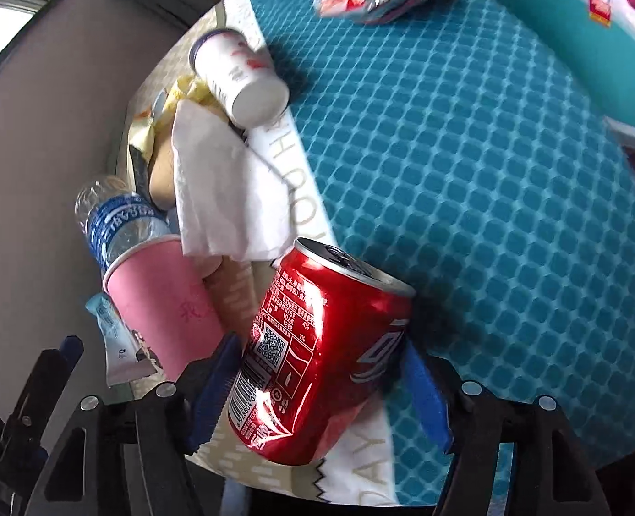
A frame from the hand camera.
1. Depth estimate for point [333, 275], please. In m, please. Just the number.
0.09
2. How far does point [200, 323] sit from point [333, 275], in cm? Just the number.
10
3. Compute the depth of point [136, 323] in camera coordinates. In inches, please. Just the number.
6
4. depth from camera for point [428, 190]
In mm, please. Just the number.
129
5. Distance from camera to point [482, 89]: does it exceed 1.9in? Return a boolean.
true
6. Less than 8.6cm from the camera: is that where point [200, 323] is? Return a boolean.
false
